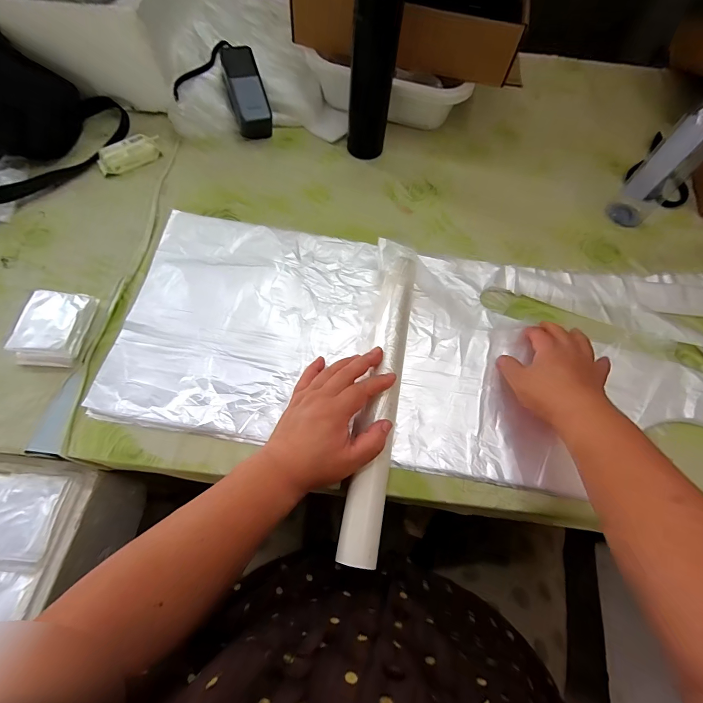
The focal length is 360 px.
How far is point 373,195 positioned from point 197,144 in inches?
11.89

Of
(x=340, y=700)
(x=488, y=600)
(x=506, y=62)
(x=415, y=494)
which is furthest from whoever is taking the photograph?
(x=506, y=62)

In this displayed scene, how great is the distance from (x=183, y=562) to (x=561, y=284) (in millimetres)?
557

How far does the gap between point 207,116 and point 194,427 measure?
0.517 meters

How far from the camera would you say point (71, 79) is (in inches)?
22.85

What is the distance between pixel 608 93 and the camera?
72.2 centimetres

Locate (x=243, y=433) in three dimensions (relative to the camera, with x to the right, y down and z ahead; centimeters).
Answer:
(-12.5, 9.5, 40.9)

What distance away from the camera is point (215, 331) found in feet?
1.512

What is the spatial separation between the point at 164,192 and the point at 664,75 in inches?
41.34

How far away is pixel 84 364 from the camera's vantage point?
1.439 ft

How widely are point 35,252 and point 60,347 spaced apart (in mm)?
198

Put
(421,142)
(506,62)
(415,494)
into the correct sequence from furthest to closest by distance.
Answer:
(421,142) > (506,62) > (415,494)

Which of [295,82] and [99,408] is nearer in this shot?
[99,408]

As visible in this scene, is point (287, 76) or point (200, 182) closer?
point (200, 182)

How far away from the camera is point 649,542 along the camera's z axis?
0.863 ft

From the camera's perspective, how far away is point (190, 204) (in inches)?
21.58

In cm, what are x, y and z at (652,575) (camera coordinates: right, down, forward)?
(21.7, 16.1, 25.6)

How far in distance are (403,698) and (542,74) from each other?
1.016 meters

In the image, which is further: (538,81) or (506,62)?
(538,81)

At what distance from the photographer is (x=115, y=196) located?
554mm

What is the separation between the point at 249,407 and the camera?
41.9 cm

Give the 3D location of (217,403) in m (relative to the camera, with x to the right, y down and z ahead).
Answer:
(-0.158, 0.061, 0.420)

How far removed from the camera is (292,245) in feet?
1.692
